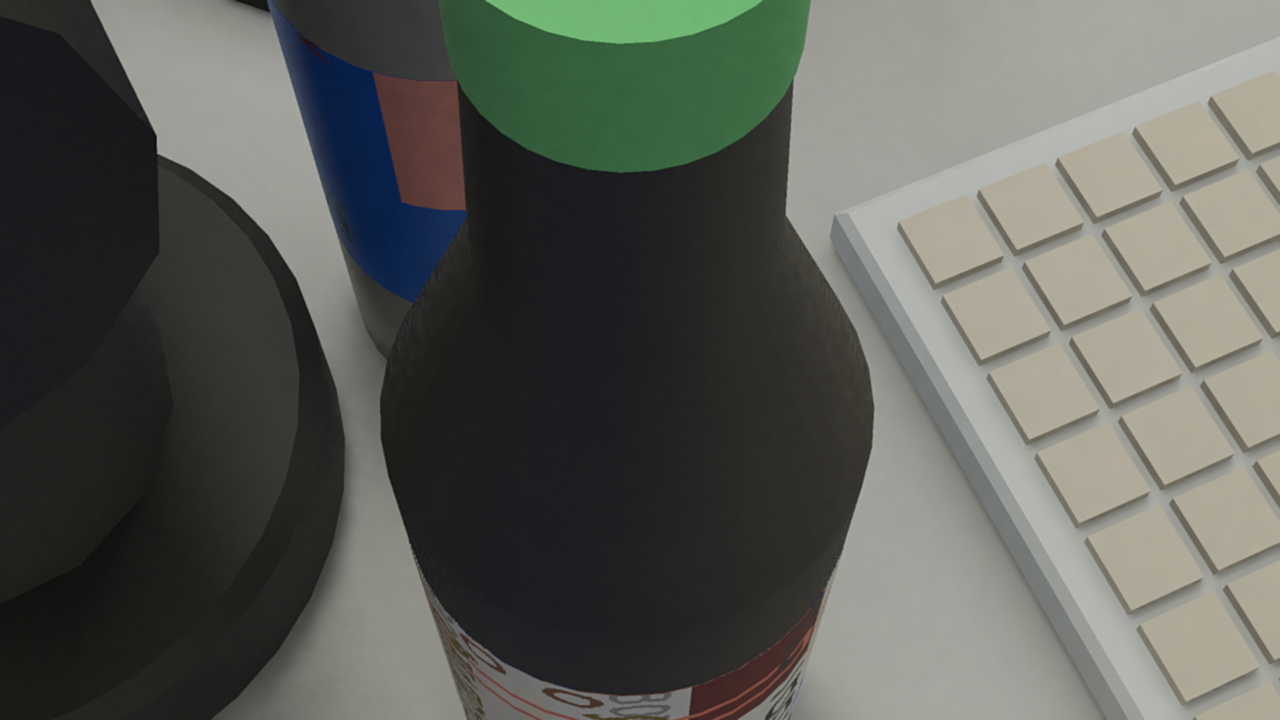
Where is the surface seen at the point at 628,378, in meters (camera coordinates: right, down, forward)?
(-0.001, 0.002, 0.172)

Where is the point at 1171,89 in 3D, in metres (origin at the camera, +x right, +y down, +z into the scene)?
(0.115, -0.059, 0.385)

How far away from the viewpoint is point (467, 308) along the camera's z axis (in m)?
0.181

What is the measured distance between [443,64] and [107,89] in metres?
0.078

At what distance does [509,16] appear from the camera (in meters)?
0.126

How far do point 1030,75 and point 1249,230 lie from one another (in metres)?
0.065

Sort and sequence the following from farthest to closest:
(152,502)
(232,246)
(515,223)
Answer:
1. (232,246)
2. (152,502)
3. (515,223)

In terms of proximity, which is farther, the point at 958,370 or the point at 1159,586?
the point at 958,370

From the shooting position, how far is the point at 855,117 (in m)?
0.398

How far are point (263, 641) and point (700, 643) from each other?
14.6cm

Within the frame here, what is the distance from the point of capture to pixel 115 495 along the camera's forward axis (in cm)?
31.1

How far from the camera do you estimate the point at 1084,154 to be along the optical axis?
0.374 metres

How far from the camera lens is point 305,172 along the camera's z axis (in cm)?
39.1

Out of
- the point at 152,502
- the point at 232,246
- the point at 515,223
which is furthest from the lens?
the point at 232,246

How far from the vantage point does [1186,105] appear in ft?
1.258

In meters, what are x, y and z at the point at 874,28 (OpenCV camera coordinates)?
(0.054, -0.076, 0.409)

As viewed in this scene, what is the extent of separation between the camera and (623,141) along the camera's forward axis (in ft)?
0.447

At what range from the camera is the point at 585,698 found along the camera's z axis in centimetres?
22.5

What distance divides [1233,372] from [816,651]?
0.100 m

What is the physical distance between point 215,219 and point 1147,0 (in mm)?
219

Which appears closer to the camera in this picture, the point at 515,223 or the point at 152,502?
the point at 515,223

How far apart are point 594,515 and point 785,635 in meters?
0.049

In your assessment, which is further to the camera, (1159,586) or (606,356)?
(1159,586)
